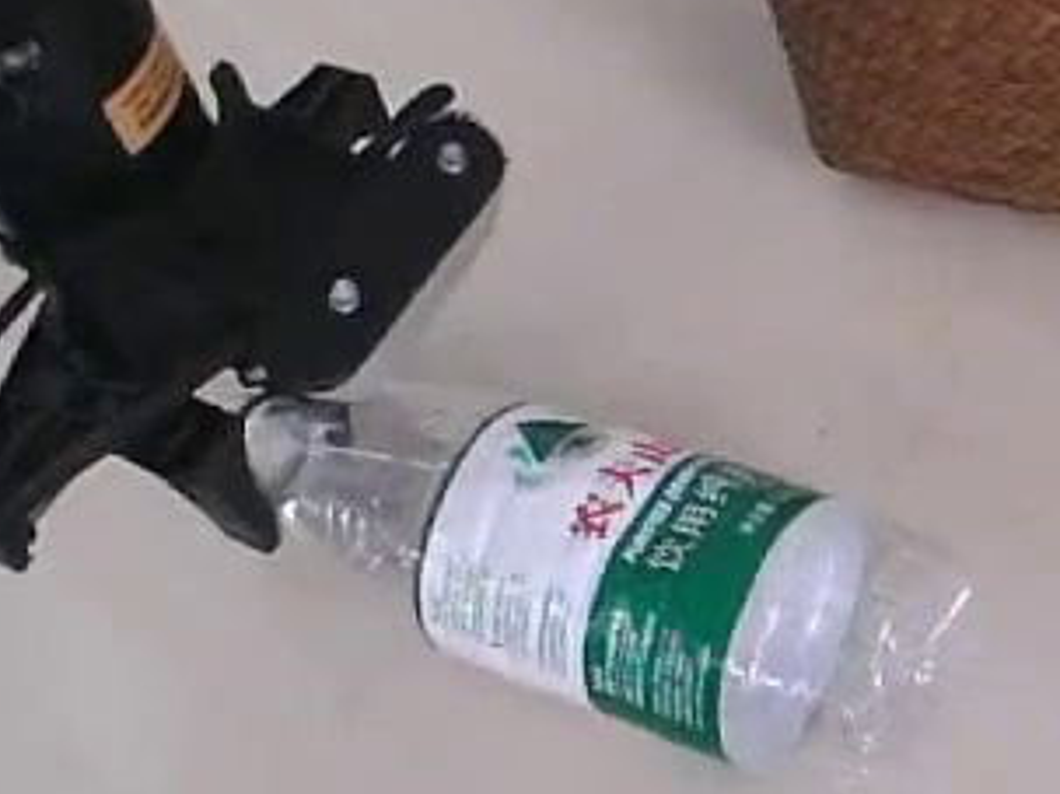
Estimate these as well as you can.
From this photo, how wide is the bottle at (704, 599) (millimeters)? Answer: Approximately 64 millimetres.
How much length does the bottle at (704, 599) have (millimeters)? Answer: Roughly 184 millimetres.
